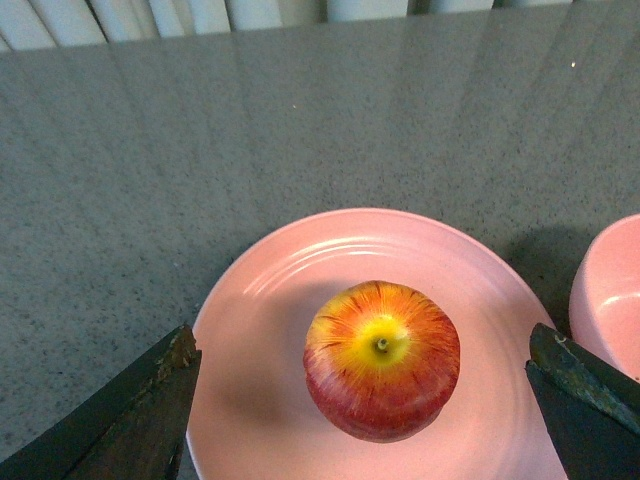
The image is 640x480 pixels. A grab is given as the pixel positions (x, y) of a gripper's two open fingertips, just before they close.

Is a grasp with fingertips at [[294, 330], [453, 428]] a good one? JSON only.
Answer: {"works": true}

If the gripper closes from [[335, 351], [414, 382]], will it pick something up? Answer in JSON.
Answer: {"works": false, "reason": "too_narrow"}

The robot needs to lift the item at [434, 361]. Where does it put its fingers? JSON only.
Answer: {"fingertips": [[292, 328], [465, 409]]}

